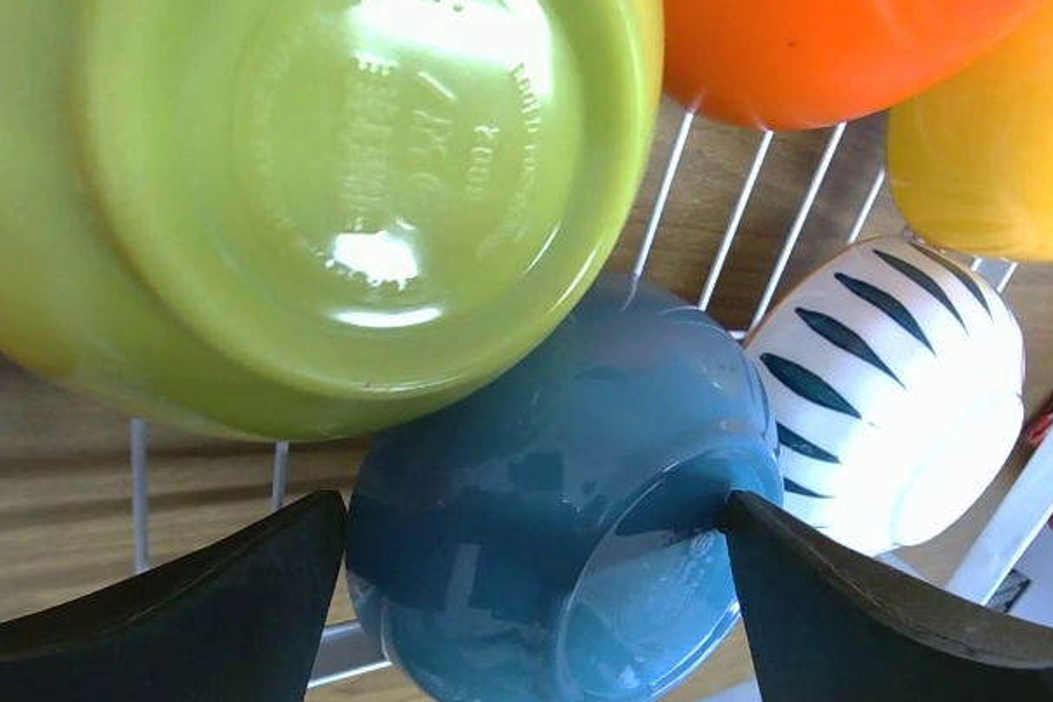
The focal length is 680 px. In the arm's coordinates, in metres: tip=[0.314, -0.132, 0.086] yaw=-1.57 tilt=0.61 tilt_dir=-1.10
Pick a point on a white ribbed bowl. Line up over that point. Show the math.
White ribbed bowl: at (890, 358)
Going straight down, the gripper lands at: (531, 504)
Gap right in the picture ≈ 0.102 m
Gap up in the picture ≈ 0.012 m
Picture right, in the arm's axes = (cos(yaw), sin(yaw)) = (cos(-1.57), sin(-1.57)) = (0.001, -1.000)
Picture up, in the arm's axes = (-sin(yaw), cos(yaw)) = (1.000, 0.001)
Move = gap right * picture right + gap up * picture up = 0.102 * (0.001, -1.000) + 0.012 * (1.000, 0.001) = (0.012, -0.102) m
Target = tip + move = (0.314, -0.132) + (0.012, -0.102) = (0.326, -0.234) m
Length of the move = sqrt(0.012^2 + (-0.102)^2) = 0.103 m
Lined up already (within 0.02 m)? 0.103 >= 0.02, so no
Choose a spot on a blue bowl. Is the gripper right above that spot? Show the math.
Blue bowl: at (539, 562)
Going straight down, the gripper lands at: (531, 504)
Gap right in the picture ≈ -0.011 m
Gap up in the picture ≈ 0.008 m (measured in the arm's xy plane; from this camera angle, the point appears below the landing spot)
Picture right, in the arm's axes = (cos(yaw), sin(yaw)) = (cos(-1.57), sin(-1.57)) = (0.001, -1.000)
Picture up, in the arm's axes = (-sin(yaw), cos(yaw)) = (1.000, 0.001)
Move = gap right * picture right + gap up * picture up = -0.011 * (0.001, -1.000) + 0.008 * (1.000, 0.001) = (0.008, 0.011) m
Target = tip + move = (0.314, -0.132) + (0.008, 0.011) = (0.322, -0.121) m
Length of the move = sqrt(0.008^2 + 0.011^2) = 0.014 m
Lined up (within 0.02 m)? 0.014 < 0.02, so yes
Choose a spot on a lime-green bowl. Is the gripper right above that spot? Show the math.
Lime-green bowl: at (296, 214)
Going straight down, the gripper lands at: (531, 504)
Gap right in the picture ≈ -0.042 m
Gap up in the picture ≈ 0.081 m
Picture right, in the arm's axes = (cos(yaw), sin(yaw)) = (cos(-1.57), sin(-1.57)) = (0.001, -1.000)
Picture up, in the arm's axes = (-sin(yaw), cos(yaw)) = (1.000, 0.001)
Move = gap right * picture right + gap up * picture up = -0.042 * (0.001, -1.000) + 0.081 * (1.000, 0.001) = (0.081, 0.042) m
Target = tip + move = (0.314, -0.132) + (0.081, 0.042) = (0.395, -0.090) m
Length of the move = sqrt(0.081^2 + 0.042^2) = 0.091 m
Lined up (within 0.02 m)? 0.091 >= 0.02, so no
